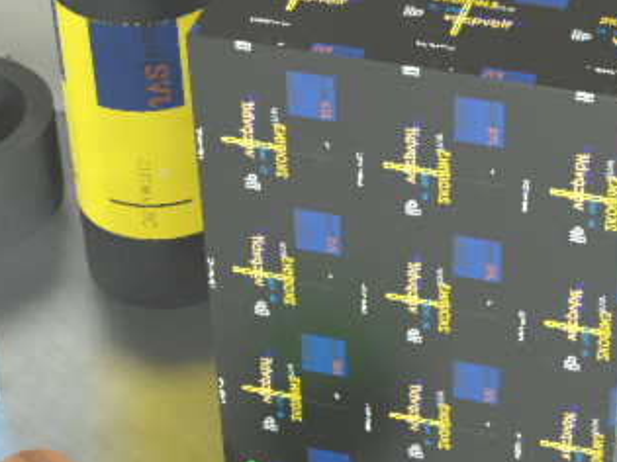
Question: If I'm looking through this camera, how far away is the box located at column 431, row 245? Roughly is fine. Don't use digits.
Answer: Seven hundred forty-five millimetres.

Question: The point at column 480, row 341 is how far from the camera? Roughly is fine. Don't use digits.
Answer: Seven hundred sixty-five millimetres.

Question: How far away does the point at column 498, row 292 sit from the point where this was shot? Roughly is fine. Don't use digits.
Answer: Seven hundred forty-eight millimetres.

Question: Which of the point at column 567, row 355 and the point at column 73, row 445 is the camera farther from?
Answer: The point at column 73, row 445.

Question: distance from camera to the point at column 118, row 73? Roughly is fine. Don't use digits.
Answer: Eight hundred eighty-four millimetres.

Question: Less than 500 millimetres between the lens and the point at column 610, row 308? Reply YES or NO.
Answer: NO.

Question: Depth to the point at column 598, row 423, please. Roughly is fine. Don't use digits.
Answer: Seven hundred seventy-one millimetres.

